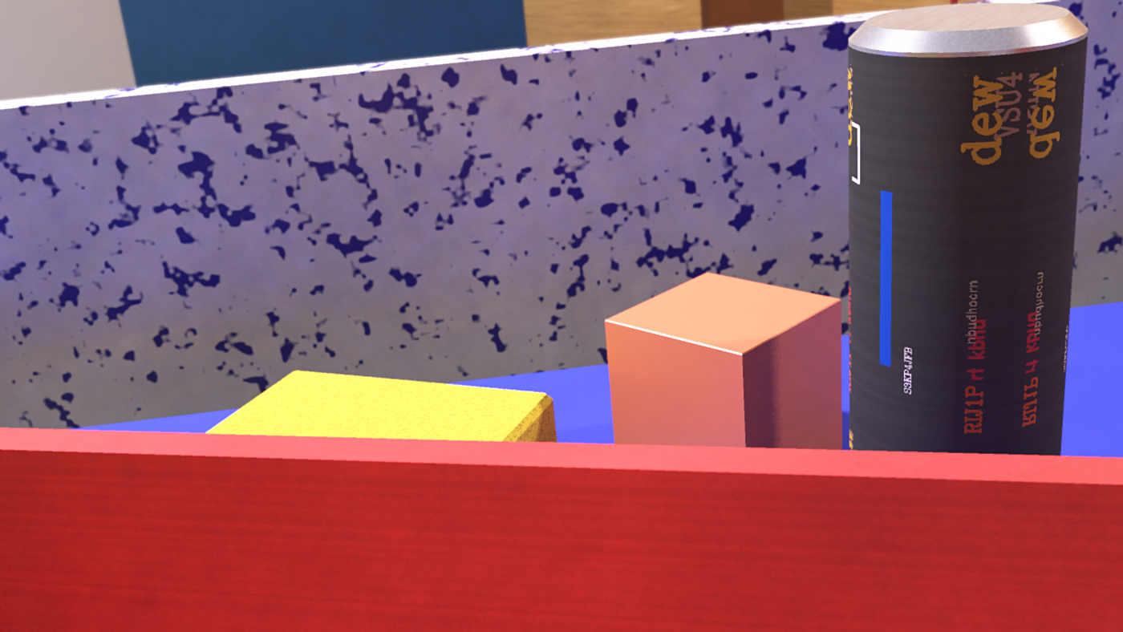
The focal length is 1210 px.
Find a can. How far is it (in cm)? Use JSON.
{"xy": [962, 226], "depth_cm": 27.4}
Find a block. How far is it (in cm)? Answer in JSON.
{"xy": [727, 367], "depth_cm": 32.8}
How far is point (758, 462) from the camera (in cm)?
21.1
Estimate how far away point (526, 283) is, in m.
0.52
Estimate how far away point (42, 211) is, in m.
0.49
